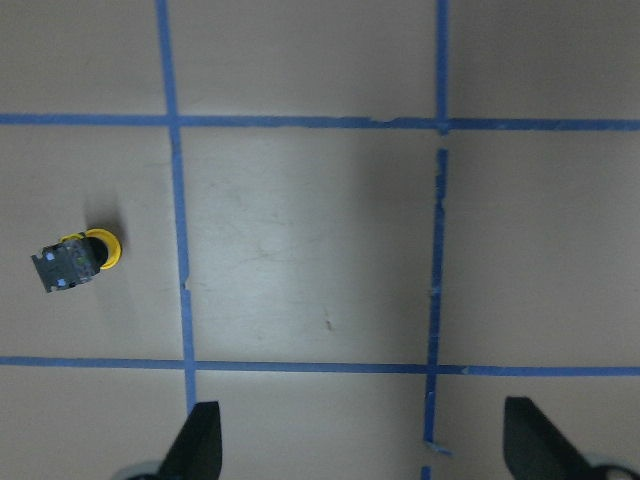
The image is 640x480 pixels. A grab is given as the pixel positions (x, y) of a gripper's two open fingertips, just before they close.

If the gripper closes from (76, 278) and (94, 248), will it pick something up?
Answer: No

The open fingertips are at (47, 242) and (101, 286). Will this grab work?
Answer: Yes

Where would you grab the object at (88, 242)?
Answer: [[62, 219], [103, 293]]

